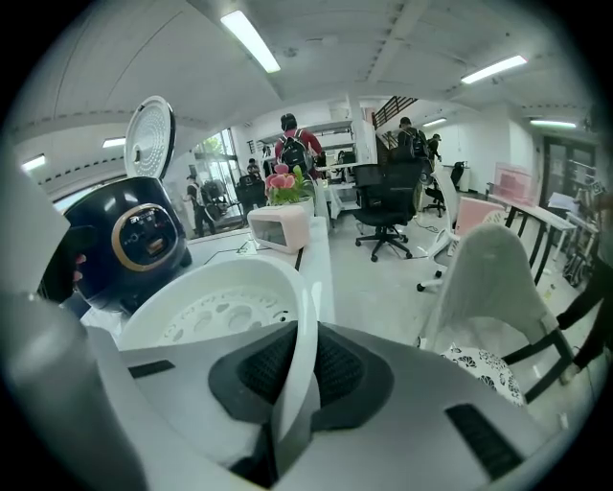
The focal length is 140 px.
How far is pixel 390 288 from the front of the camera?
1.127m

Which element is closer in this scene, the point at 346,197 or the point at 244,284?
the point at 244,284

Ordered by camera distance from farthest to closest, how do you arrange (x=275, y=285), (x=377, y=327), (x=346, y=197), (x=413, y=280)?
1. (x=346, y=197)
2. (x=413, y=280)
3. (x=377, y=327)
4. (x=275, y=285)

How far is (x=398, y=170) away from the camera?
1310 millimetres

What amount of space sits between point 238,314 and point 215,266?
0.063 metres

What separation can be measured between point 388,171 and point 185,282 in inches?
75.89

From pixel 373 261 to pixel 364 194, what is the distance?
2.713 ft

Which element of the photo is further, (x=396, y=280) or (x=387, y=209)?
(x=387, y=209)

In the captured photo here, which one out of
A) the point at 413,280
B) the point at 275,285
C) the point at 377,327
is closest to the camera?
the point at 275,285

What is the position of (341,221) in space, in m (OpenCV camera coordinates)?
(0.633, -0.557, 2.724)

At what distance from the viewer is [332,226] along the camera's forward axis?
8.291 ft

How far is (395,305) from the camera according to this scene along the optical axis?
975 mm

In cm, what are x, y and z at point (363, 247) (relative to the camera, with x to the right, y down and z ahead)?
(69.3, -2.5, 176.2)

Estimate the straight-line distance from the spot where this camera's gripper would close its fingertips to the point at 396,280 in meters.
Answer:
1.354

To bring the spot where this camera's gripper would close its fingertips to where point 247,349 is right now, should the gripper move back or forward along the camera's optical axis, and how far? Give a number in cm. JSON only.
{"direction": "back", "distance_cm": 4.1}

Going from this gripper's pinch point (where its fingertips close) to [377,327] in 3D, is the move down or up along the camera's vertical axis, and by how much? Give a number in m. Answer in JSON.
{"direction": "down", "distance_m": 0.479}

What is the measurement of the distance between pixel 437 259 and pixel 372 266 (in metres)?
0.739

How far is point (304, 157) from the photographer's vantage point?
1.329 meters

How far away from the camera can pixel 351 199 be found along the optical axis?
3.360 metres

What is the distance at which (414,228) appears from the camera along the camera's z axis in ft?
6.383

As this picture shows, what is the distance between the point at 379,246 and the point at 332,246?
24.48 inches

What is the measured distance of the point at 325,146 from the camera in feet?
7.828

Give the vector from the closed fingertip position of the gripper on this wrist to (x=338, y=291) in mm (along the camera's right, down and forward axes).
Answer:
(273, 313, 1142)

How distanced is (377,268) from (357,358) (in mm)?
1488

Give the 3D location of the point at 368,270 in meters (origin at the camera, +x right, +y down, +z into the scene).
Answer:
(0.597, 0.210, 1.382)

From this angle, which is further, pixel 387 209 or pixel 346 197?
pixel 346 197

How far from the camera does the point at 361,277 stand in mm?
1326
